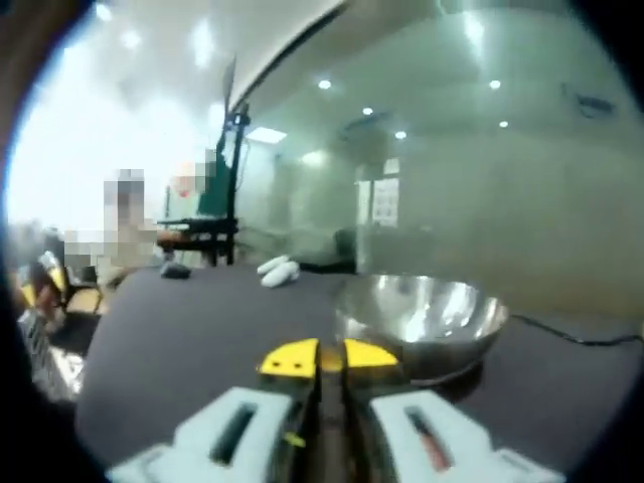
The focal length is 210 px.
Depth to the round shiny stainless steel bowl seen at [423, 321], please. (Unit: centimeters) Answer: Maybe 24.6 cm.
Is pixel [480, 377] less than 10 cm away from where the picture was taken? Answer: nope
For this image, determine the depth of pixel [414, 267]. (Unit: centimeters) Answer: Depth: 57.5 cm.
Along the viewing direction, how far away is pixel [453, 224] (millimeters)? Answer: Maybe 478 mm.
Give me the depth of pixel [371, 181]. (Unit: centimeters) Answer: 66.7 cm.
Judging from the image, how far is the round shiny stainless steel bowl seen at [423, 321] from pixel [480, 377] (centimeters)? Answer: Best guess: 11.3 cm.
